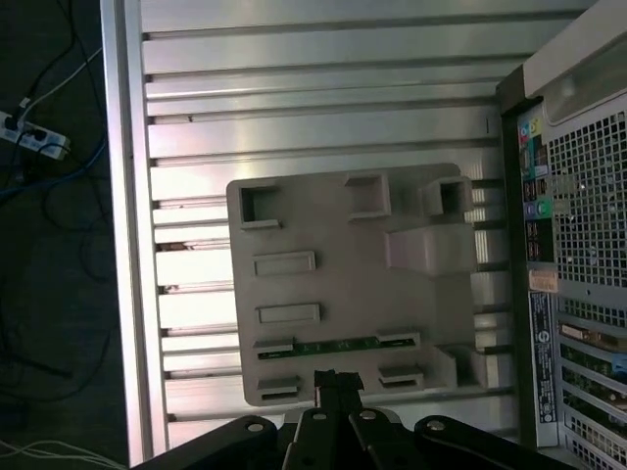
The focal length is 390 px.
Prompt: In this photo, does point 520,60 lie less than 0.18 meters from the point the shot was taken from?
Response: No.

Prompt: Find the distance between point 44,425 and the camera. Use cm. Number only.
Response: 113.8

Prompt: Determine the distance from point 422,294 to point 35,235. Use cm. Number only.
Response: 121.1

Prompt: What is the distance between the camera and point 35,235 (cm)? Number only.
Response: 114.0

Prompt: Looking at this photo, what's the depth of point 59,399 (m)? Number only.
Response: 1.138

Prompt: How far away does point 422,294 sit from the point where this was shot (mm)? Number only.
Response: 358

